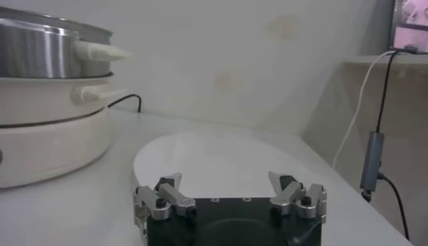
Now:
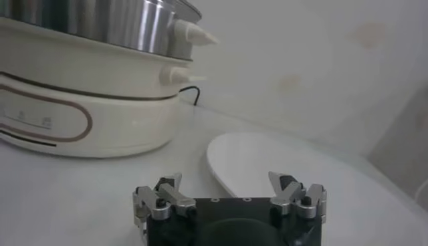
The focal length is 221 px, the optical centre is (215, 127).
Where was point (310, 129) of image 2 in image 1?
[250, 117]
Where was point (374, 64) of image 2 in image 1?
[293, 52]
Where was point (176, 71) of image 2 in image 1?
[87, 90]
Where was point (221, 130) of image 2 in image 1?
[161, 133]
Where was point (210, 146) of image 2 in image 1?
[140, 152]
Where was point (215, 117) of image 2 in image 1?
[157, 121]
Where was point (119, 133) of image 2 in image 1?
[39, 157]
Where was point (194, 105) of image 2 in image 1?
[138, 111]
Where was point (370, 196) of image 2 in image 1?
[288, 170]
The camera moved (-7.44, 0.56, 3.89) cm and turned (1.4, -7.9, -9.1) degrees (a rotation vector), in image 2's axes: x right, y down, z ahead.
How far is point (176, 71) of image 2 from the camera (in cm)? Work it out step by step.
Match in image 1: (87, 90)
Lens distortion: small
Corrected for the turn = (87, 90) rotated by (-1.4, 7.9, 9.1) degrees = (132, 82)
Shift in x = 132 - 176 = -44 px
Pixels from centre = 132 - 215 = -83 px
Depth = (focal length * move right - pixels from centre * move ahead) / shift = (221 * (-7.44) - (-83) * 3.89) / (-44) = (-1644.24 - (-322.87)) / (-44) = -1321.37 / (-44) = 30.0 cm
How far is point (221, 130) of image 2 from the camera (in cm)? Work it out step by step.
Match in image 1: (161, 133)
Lens distortion: small
Corrected for the turn = (161, 133) rotated by (-1.4, 7.9, 9.1) degrees = (192, 132)
Shift in x = 192 - 221 = -29 px
Pixels from centre = 192 - 215 = -23 px
Depth = (focal length * move right - pixels from centre * move ahead) / shift = (221 * (-7.44) - (-23) * 3.89) / (-29) = (-1644.24 - (-89.47)) / (-29) = -1554.77 / (-29) = 53.6 cm
